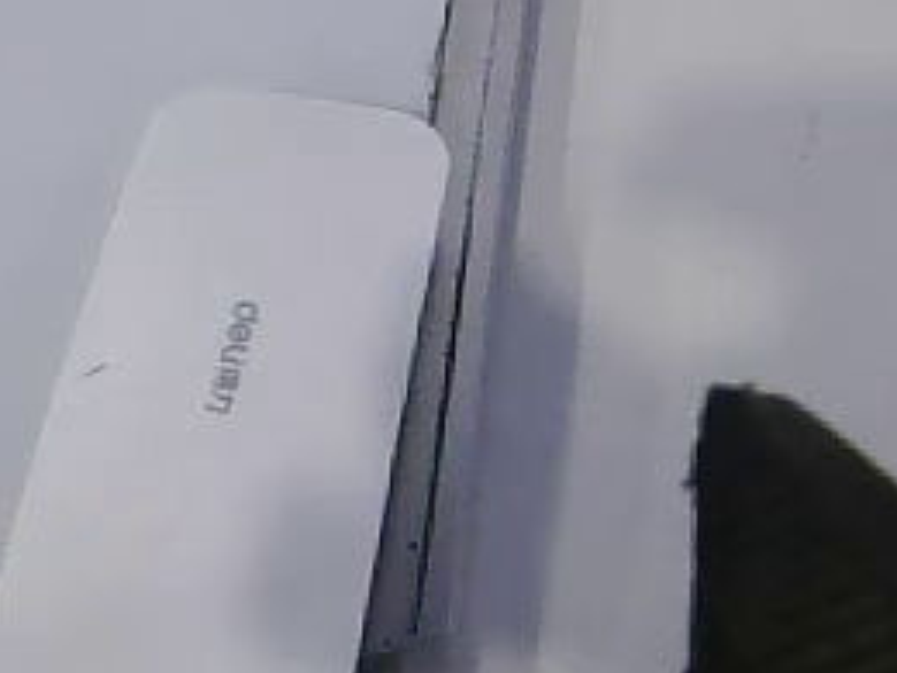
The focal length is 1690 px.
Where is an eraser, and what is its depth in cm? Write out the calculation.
Position in the image: (219, 429)
Endpoints: (52, 392), (391, 460)
Size in the image = sqrt((391 - 52)**2 + (460 - 392)**2) = 346 px
Physical size ~ 6.7 cm
Depth = focal length * physical size / size in the image = 1690 * 6.7 / 346 = 32.7 cm
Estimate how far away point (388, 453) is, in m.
0.322
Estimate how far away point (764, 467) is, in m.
0.104
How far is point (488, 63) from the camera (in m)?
0.413
